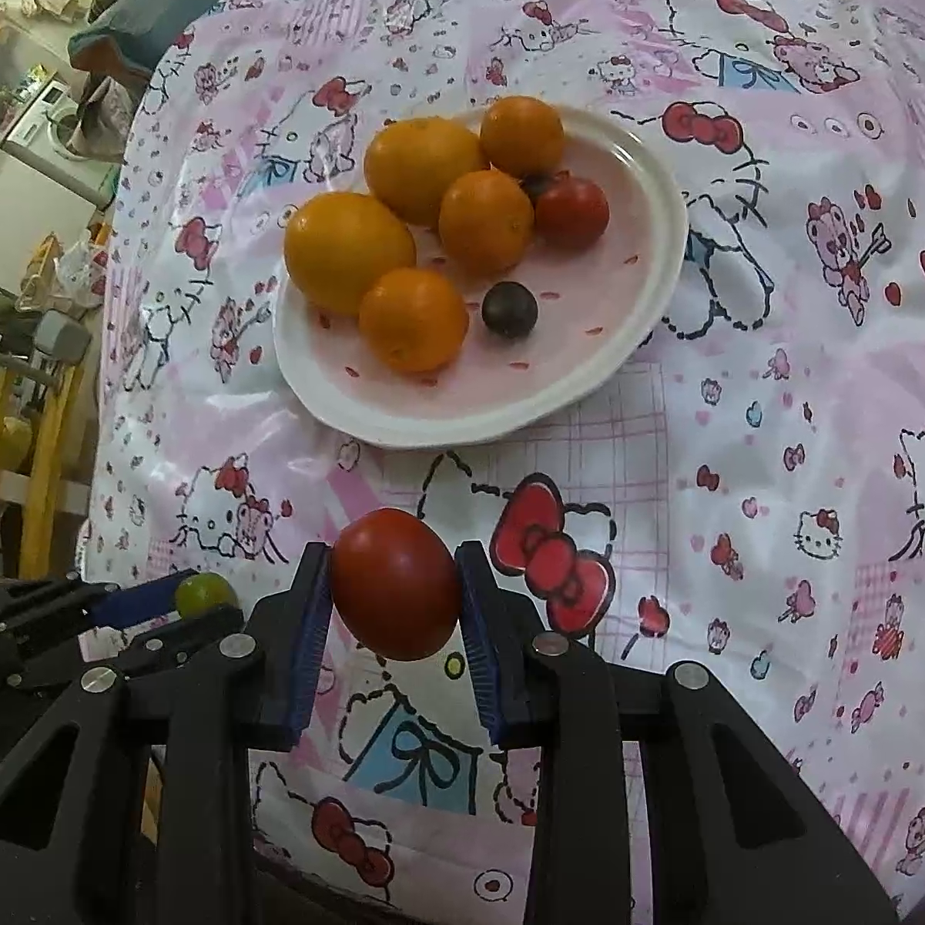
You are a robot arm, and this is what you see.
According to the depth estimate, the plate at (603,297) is 17 cm from the camera.
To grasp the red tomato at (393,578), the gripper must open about 3 cm.
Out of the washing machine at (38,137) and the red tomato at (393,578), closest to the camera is the red tomato.
